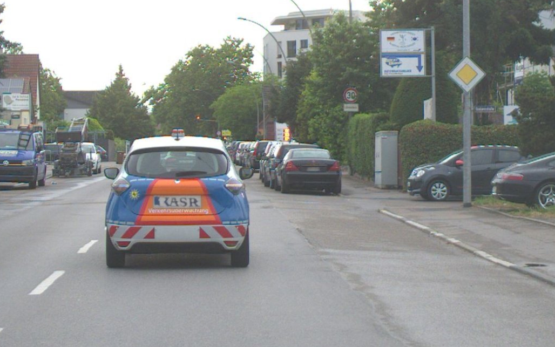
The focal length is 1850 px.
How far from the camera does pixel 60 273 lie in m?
20.5

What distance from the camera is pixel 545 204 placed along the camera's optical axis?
36.1 meters

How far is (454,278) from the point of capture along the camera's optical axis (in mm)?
20116

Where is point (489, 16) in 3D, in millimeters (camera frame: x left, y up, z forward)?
(-6039, 4440, 52705)

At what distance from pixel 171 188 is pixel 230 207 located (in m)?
2.42

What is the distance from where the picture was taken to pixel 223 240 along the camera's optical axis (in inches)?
827

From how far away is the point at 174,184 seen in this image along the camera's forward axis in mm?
20948

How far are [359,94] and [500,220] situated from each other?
40.7 m

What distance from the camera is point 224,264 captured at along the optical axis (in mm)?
21428

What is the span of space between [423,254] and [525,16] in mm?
30087

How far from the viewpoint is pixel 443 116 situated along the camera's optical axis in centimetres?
5167

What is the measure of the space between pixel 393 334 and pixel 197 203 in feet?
22.4

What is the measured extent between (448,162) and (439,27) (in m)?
5.54

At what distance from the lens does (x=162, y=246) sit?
68.6 ft

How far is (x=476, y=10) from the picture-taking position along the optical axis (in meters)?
53.0

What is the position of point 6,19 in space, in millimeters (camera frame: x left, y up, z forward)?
(10881, 6131, 74064)

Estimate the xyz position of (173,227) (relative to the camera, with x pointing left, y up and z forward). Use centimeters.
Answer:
(118, -60, 2090)
